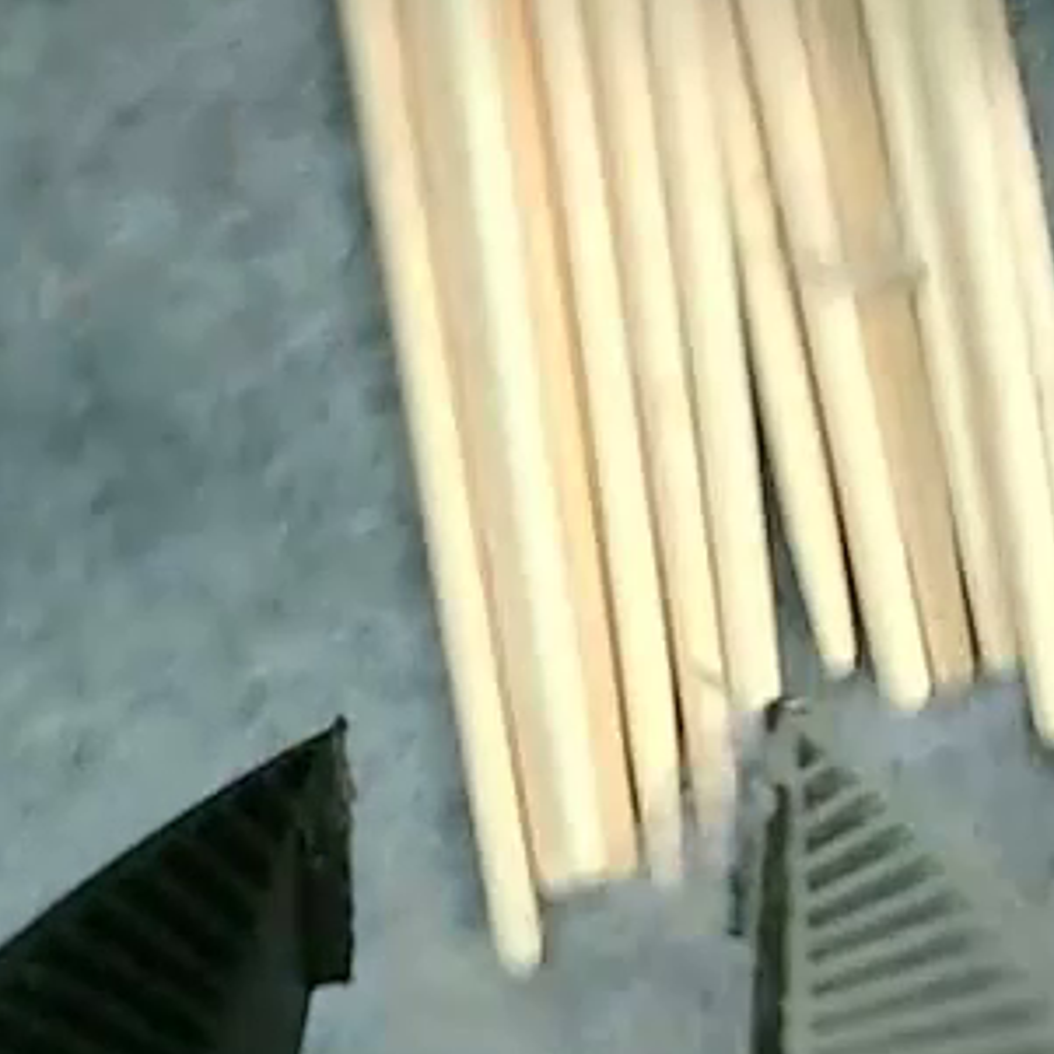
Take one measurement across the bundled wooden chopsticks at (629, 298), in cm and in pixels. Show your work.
True size ~ 6.5 cm
Edge pixels: (396, 337), (1049, 229)
Size in the image = sqrt((1049 - 396)**2 + (337 - 229)**2) = 662 px
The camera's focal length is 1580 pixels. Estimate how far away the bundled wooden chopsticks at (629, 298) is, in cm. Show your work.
Depth = focal length * true size / size in the image = 1580 * 6.5 / 662 = 15.5 cm
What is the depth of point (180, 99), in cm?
16.0
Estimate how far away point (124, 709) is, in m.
0.184
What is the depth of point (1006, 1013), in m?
0.094
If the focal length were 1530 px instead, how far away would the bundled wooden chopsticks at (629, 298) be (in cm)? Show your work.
Depth = focal length * true size / size in the image = 1530 * 6.5 / 662 = 15.0 cm
